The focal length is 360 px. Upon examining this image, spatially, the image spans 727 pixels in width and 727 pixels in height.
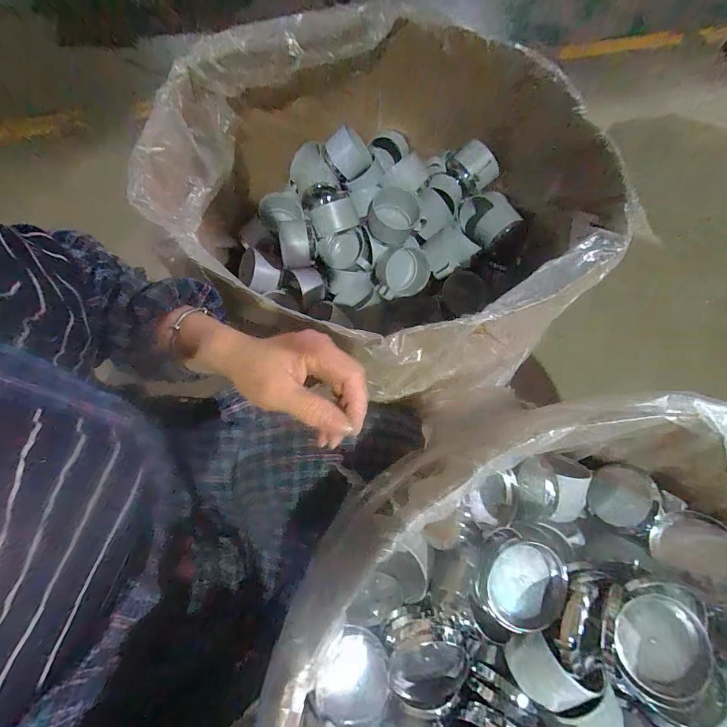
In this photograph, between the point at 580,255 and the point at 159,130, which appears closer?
the point at 580,255

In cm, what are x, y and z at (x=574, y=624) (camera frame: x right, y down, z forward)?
(21.8, 26.8, 37.0)

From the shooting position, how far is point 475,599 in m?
0.390

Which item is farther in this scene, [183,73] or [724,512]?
[183,73]

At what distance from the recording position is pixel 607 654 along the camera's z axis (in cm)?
35.7

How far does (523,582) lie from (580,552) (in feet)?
0.349

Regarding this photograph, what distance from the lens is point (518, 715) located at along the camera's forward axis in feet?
1.229

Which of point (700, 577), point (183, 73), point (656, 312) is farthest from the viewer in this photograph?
point (656, 312)

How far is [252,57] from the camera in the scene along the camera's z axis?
0.627 metres

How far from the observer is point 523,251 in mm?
733

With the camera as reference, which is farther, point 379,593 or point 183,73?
point 183,73

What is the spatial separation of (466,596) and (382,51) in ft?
2.802

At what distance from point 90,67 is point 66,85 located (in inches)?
3.87

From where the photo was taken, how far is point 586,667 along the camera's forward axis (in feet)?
1.171

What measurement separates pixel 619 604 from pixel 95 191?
1.205 meters

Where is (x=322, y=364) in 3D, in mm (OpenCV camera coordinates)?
(-30, 1, 262)

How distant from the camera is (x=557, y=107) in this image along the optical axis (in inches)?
24.40

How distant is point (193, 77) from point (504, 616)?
2.686 ft

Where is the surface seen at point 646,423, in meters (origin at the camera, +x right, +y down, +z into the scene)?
(0.250, 0.053, 0.317)

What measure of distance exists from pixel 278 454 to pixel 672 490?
48.7 cm

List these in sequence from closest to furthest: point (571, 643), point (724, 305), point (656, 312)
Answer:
point (571, 643), point (724, 305), point (656, 312)

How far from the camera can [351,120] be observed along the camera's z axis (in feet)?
2.738

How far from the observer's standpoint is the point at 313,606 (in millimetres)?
315
